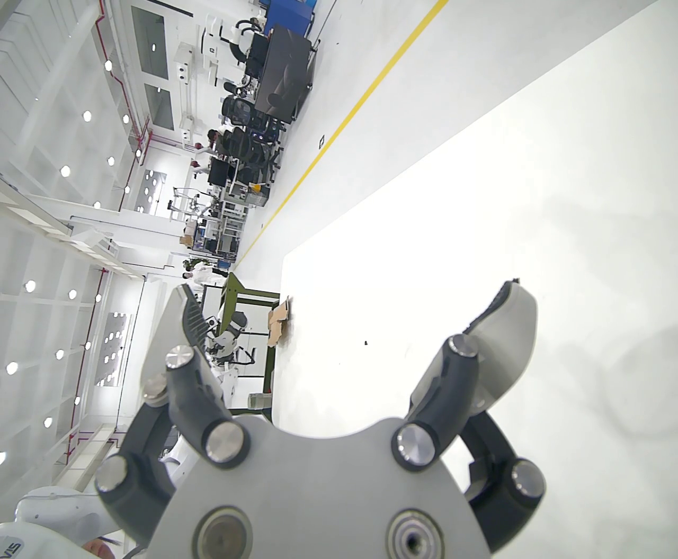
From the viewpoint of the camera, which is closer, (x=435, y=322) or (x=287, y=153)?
(x=435, y=322)

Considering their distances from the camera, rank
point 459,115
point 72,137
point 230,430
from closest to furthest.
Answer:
point 230,430 < point 459,115 < point 72,137

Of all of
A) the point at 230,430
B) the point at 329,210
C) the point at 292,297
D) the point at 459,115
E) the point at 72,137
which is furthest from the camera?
the point at 72,137

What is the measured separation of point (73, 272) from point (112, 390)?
284.1cm

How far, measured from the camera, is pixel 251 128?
12.277 feet

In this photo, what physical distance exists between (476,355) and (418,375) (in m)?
0.303

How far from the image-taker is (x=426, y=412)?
62 millimetres

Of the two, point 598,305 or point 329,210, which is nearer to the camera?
point 598,305

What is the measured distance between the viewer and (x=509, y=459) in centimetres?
6.4

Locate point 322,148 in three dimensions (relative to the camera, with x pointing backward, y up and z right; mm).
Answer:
(-2637, 1231, -98)

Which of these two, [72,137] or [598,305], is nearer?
[598,305]

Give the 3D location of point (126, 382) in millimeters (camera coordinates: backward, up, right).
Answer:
(-5621, -2786, -4830)

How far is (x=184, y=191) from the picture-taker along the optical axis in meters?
5.788

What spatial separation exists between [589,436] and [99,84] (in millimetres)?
7827

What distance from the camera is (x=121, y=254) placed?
5.798m

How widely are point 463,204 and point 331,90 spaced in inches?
119.18

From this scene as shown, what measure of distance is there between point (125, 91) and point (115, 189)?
2301 mm

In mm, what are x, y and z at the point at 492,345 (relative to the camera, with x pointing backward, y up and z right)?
(-75, -25, 50)

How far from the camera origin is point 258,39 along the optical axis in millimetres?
3244

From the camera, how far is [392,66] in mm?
1696

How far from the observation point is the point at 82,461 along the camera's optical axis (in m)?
4.546

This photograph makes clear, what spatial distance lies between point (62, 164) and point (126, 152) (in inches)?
82.88

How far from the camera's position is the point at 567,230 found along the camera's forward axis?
0.686ft
